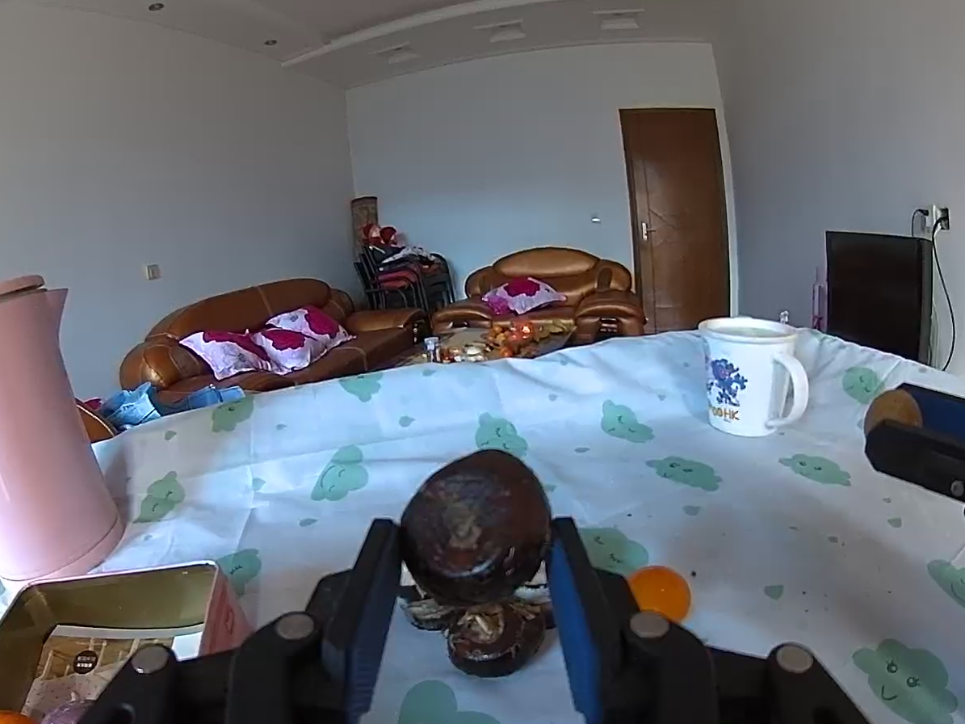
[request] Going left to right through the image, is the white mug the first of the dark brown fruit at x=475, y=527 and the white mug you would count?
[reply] no
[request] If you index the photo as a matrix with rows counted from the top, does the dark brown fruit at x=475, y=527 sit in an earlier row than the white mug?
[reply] no
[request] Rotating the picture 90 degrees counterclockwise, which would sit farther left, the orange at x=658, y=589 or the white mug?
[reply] the white mug
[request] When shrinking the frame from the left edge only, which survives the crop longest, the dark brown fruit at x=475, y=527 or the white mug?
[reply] the white mug
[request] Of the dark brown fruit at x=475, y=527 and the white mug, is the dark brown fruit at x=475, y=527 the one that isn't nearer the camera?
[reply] no
